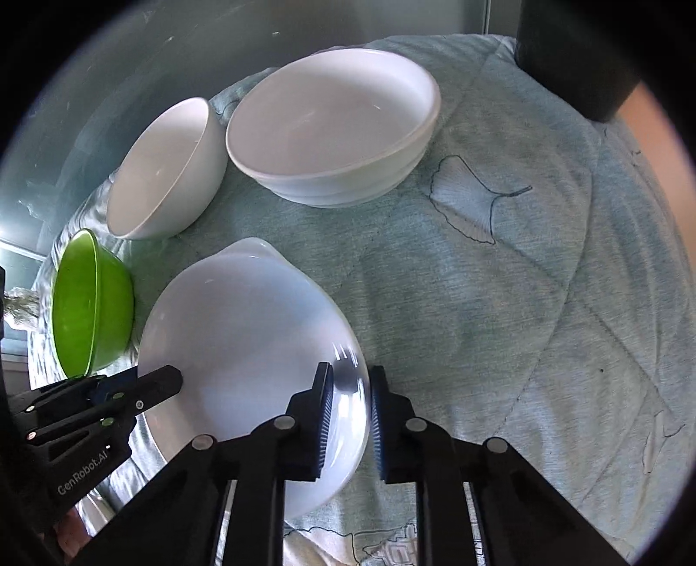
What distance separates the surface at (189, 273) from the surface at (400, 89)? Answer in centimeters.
16.7 centimeters
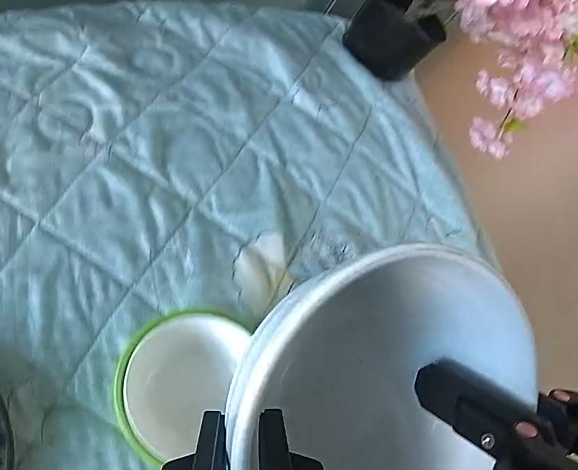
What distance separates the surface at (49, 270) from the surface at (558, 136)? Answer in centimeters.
64.8 centimeters
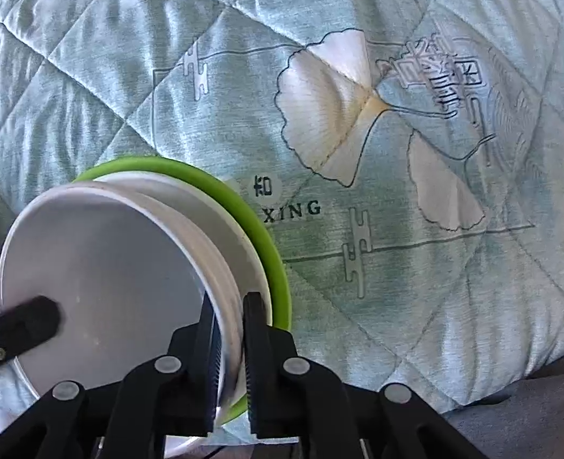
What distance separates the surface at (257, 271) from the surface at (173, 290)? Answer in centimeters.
4.5 centimeters
